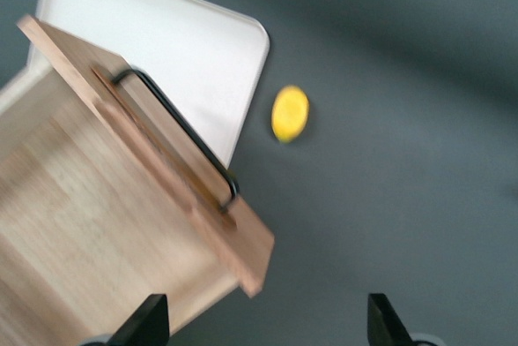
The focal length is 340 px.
[INFO] the handle at pixel (233, 186) fingertip range: 0.182 metres
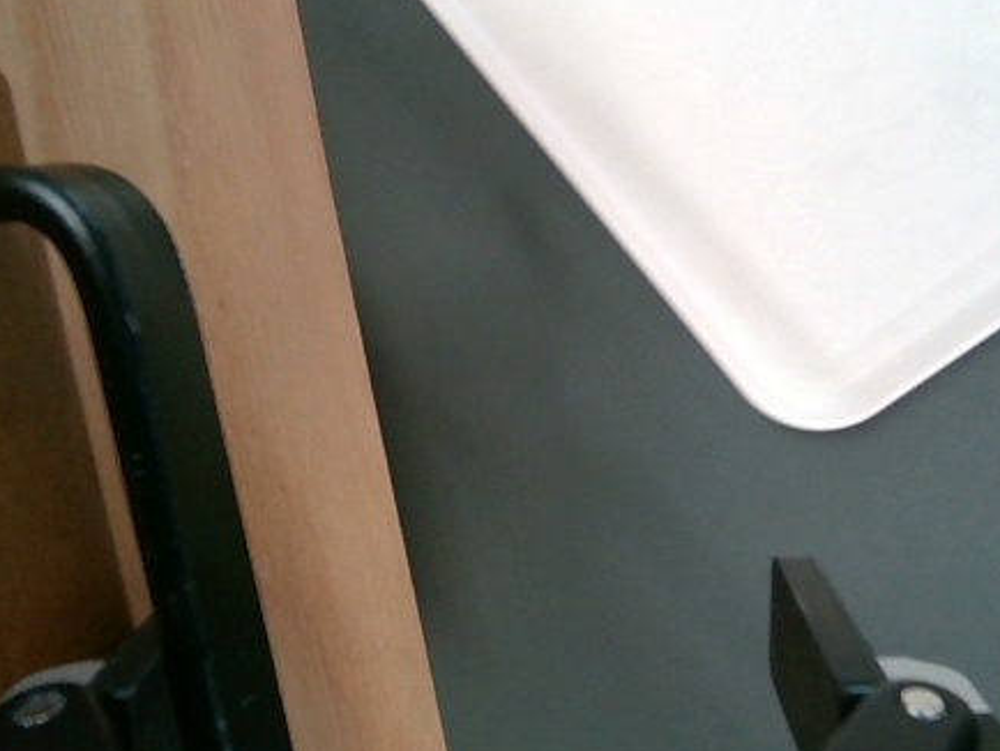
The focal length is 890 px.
[INFO] the handle at pixel (114, 243) fingertip range: 0.085 metres
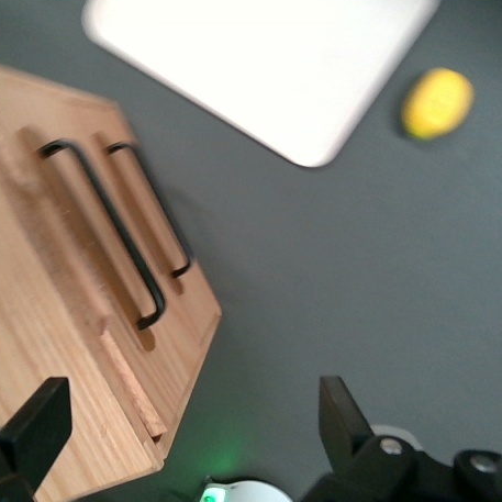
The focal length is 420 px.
[INFO] the handle at pixel (49, 149) fingertip range: 0.251 metres
